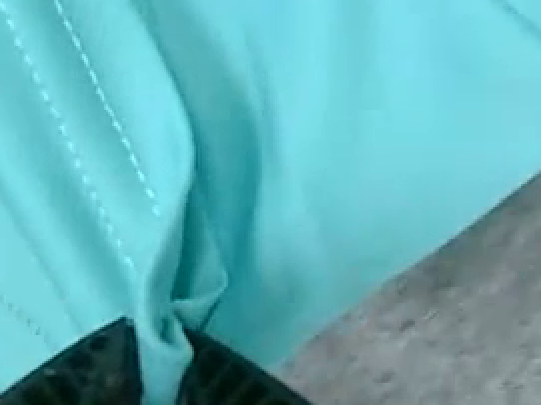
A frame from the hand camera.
The camera is separated from the surface at x=233, y=203 by 15.2 cm.
In this image, the depth of the surface at x=309, y=129 is roughly 14.8 cm.
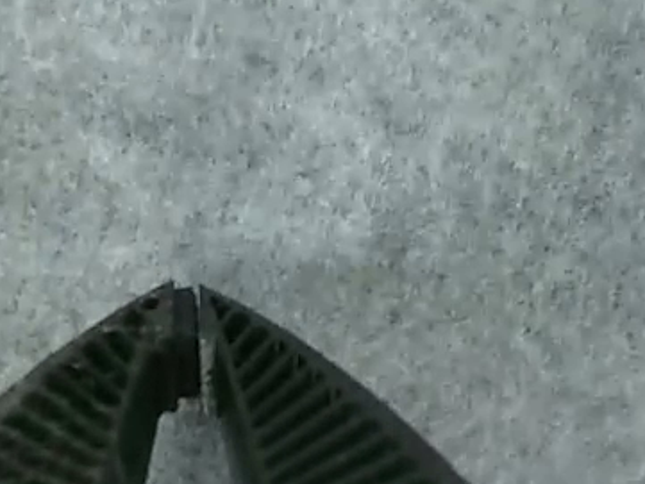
The camera is separated from the surface at x=586, y=347 by 15.2 cm.
In this image, the depth of the surface at x=195, y=118 is roughly 13.9 cm.
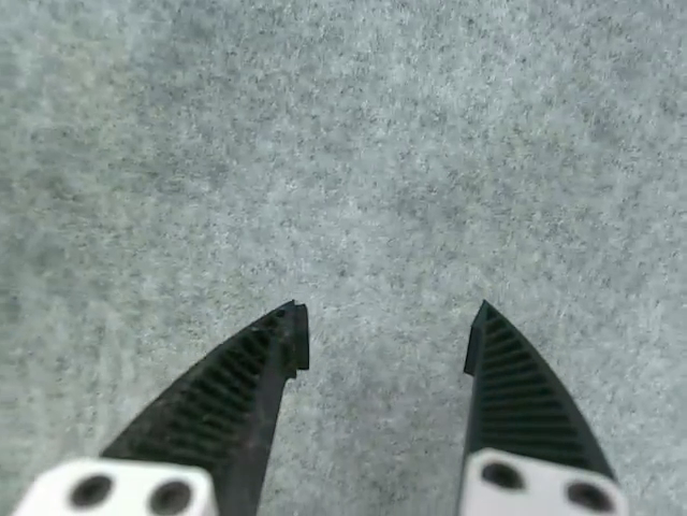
The camera is separated from the surface at x=293, y=186 by 18.4 cm.
In this image, the depth of the surface at x=592, y=55 is roughly 19.1 cm.
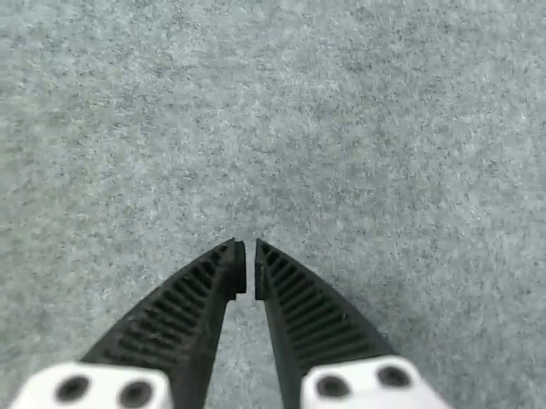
The camera is separated from the surface at x=532, y=44 by 20.2 cm.
In this image, the depth of the surface at x=397, y=29 is roughly 20.0 cm.
